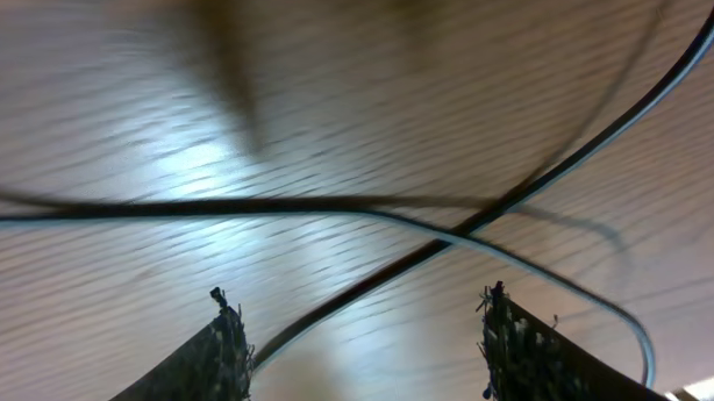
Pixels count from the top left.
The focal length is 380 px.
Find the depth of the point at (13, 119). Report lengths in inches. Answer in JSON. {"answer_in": 3.8}
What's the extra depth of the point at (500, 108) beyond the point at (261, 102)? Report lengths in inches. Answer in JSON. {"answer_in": 0.8}
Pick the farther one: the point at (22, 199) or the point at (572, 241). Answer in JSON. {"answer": "point at (572, 241)"}
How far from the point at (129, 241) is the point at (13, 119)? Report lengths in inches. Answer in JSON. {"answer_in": 1.9}
